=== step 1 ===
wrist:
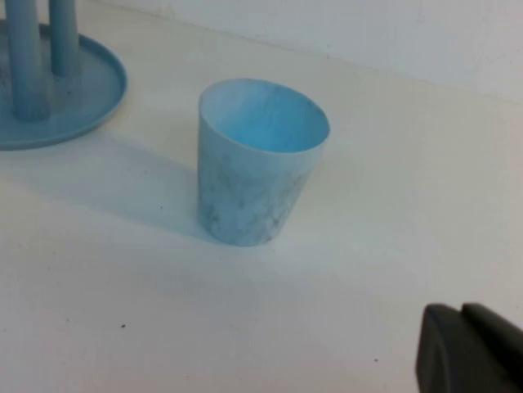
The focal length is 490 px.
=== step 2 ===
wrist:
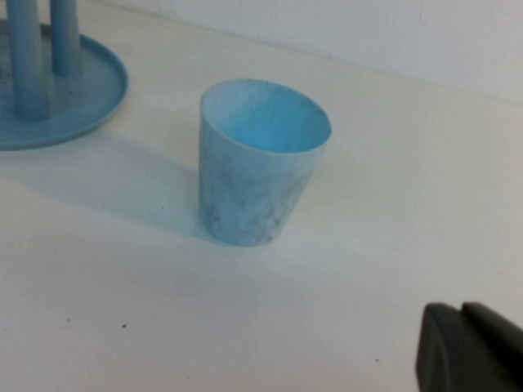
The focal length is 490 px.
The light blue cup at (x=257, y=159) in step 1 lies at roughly 25.9 centimeters from the camera.
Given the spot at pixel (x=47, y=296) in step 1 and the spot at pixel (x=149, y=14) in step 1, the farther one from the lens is the spot at pixel (x=149, y=14) in step 1.
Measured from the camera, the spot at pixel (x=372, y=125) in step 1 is 47.9 centimeters away.
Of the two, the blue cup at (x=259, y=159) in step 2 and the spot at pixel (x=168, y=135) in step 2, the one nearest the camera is the blue cup at (x=259, y=159) in step 2.
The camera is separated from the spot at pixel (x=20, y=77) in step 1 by 34.9 centimeters.
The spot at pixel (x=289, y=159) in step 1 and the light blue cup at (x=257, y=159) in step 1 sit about 1.7 centimeters from each other.
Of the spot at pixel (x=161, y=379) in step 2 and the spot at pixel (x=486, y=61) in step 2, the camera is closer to the spot at pixel (x=161, y=379) in step 2.
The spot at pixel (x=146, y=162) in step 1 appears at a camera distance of 36.4 centimeters.
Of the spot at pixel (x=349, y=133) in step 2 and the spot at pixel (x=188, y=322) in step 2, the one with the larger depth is the spot at pixel (x=349, y=133) in step 2.
